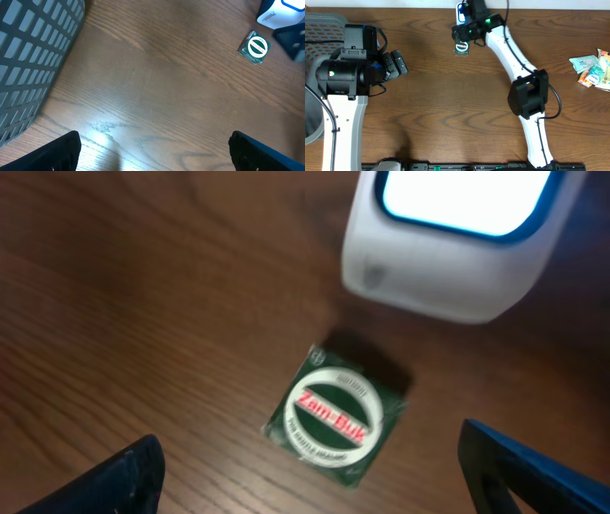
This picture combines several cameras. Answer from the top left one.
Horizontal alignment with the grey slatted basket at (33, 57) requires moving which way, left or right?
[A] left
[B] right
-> A
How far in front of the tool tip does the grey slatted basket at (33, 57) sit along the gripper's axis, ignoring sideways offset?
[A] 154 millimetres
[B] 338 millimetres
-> A
